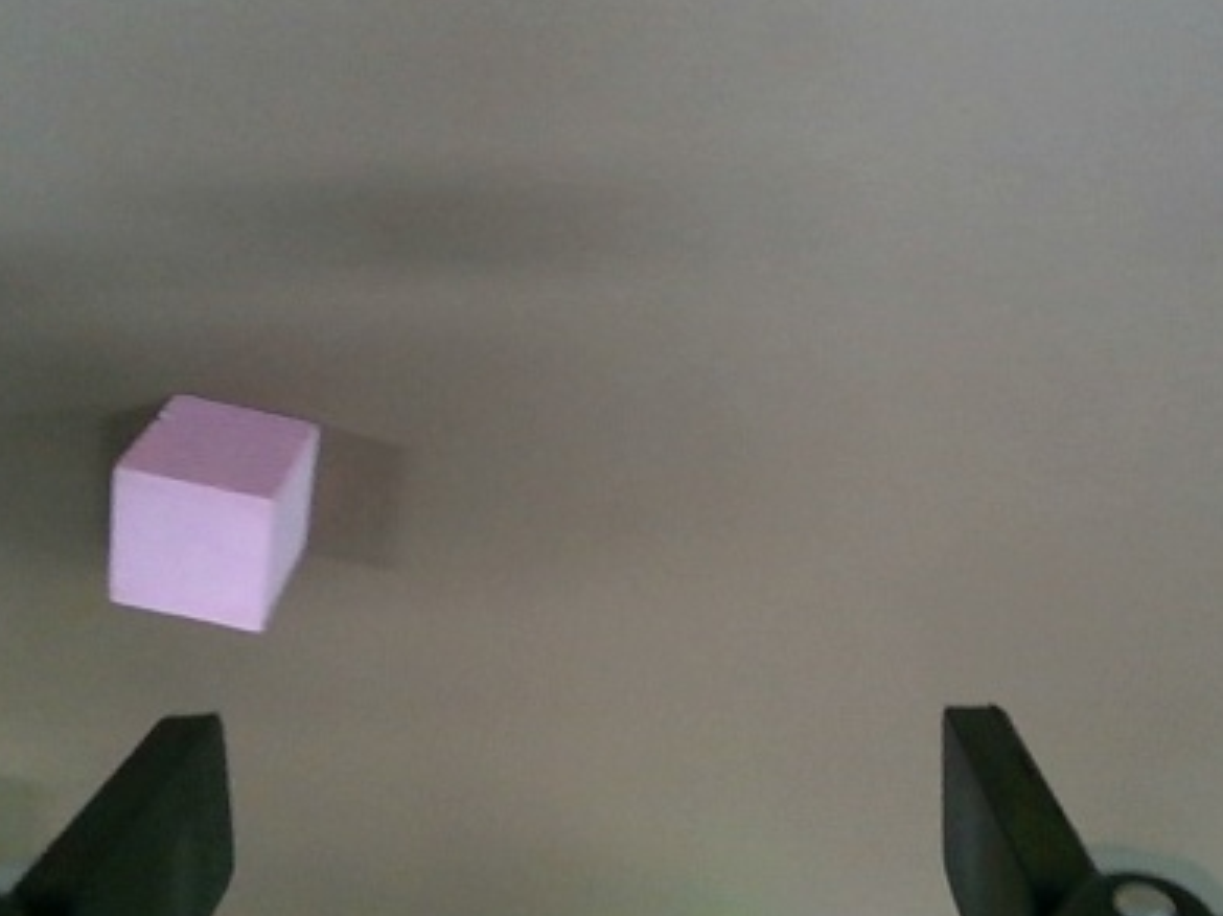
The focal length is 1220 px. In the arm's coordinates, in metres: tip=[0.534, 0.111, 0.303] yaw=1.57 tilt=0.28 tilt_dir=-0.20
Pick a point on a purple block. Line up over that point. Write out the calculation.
Purple block: at (208, 525)
Spot straight below the gripper: (677, 131)
Offset right in the image: about -0.170 m
Offset up in the image: about -0.132 m
Image right, in the arm's axes = (cos(yaw), sin(yaw)) = (cos(1.57), sin(1.57)) = (0.001, 1.000)
Image up, in the arm's axes = (-sin(yaw), cos(yaw)) = (-1.000, 0.001)
Move = offset right * image right + offset up * image up = -0.170 * (0.001, 1.000) + (-0.132) * (-1.000, 0.001) = (0.132, -0.170) m
New position = tip + move = (0.534, 0.111) + (0.132, -0.170) = (0.666, -0.059) m
Distance to move = sqrt(0.132^2 + (-0.170)^2) = 0.215 m
Lined up before moving (within 0.02 m)? 0.215 >= 0.02, so no
